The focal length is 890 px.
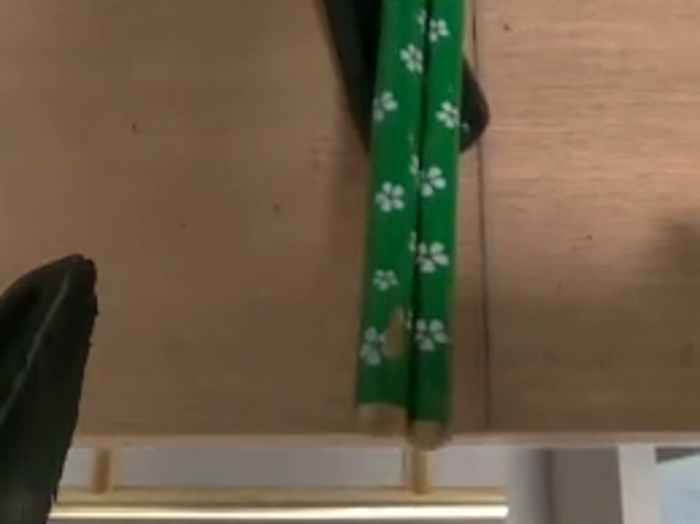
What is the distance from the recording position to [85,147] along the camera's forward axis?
0.166 meters

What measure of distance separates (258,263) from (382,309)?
0.031m

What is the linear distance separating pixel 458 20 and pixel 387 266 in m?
0.049

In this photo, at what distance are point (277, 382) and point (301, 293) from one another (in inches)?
0.66

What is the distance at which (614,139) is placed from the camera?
0.571 ft

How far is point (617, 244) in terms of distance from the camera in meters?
0.167

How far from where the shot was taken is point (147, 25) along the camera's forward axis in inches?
6.88

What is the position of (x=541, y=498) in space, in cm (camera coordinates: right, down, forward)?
(11.9, 14.8, 54.0)

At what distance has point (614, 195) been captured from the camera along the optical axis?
0.170 metres

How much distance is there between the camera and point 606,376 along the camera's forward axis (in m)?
0.159

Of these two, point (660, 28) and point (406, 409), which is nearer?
point (406, 409)

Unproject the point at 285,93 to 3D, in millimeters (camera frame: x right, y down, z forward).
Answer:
(-13, -32, 172)

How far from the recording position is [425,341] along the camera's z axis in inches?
5.52

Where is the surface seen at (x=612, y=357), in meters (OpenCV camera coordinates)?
(0.048, 0.018, 0.160)

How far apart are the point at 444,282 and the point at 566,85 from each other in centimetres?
5.8

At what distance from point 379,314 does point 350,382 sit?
0.071 ft

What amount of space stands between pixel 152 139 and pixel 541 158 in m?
0.074

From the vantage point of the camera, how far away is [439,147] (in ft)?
0.495

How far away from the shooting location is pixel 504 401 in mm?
155
